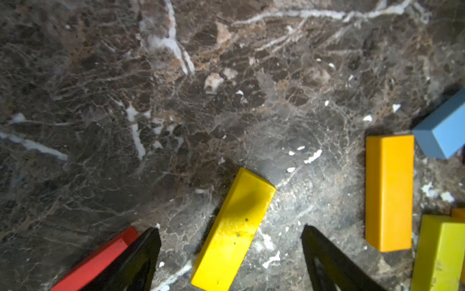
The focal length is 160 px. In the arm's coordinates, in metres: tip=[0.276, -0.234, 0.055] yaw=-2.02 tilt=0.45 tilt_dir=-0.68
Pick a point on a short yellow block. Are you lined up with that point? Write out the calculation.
Short yellow block: pixel (234, 232)
Going straight down, the gripper lands at: (225, 216)
Gap right in the picture ≈ 0.006 m
Gap up in the picture ≈ -0.012 m
Picture right, in the arm's axes = (cos(yaw), sin(yaw)) = (cos(-2.02), sin(-2.02)) = (-0.434, -0.901)
Picture up, in the arm's axes = (-sin(yaw), cos(yaw)) = (0.901, -0.434)
Move = gap right × picture right + gap up × picture up = 0.006 × (-0.434, -0.901) + (-0.012) × (0.901, -0.434) = (-0.013, 0.000) m
New position = tip + move = (0.276, -0.234) + (-0.013, 0.000) = (0.263, -0.234) m
Distance to move = √((-0.013)² + 0.000²) = 0.013 m
Lined up (within 0.02 m)? 0.013 < 0.02, so yes
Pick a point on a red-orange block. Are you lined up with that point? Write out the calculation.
Red-orange block: pixel (101, 260)
Going straight down, the gripper lands at: (225, 216)
Gap right in the picture ≈ -0.087 m
Gap up in the picture ≈ -0.027 m
Picture right, in the arm's axes = (cos(yaw), sin(yaw)) = (cos(-2.02), sin(-2.02)) = (-0.434, -0.901)
Picture up, in the arm's axes = (-sin(yaw), cos(yaw)) = (0.901, -0.434)
Move = gap right × picture right + gap up × picture up = -0.087 × (-0.434, -0.901) + (-0.027) × (0.901, -0.434) = (0.013, 0.090) m
New position = tip + move = (0.276, -0.234) + (0.013, 0.090) = (0.289, -0.144) m
Distance to move = √(0.013² + 0.090²) = 0.091 m
Lined up (within 0.02 m)? 0.091 ≥ 0.02, so no
